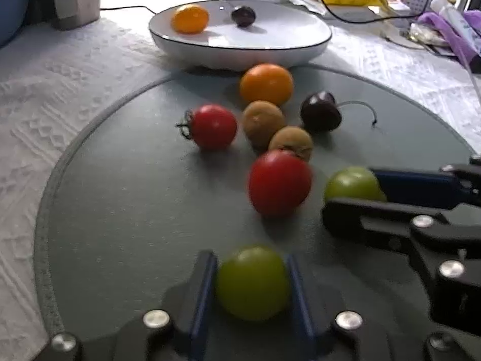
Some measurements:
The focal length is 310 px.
1. The white textured cloth located at x=2, y=136 stays where it is. Does the shallow white ceramic plate located at x=283, y=36 need to move up or down in the image to get there?
down
2. in the image, relative to the white textured cloth located at x=2, y=136, is the round green fruit located at x=252, y=288 left or right?
right
3. With the red tomato located at x=281, y=178 as the reference, is the white textured cloth located at x=2, y=136 to its left or right in the image?
left
4. Which direction on screen, down or up, brings the shallow white ceramic plate located at x=283, y=36 to the round green fruit located at x=252, y=288?
down
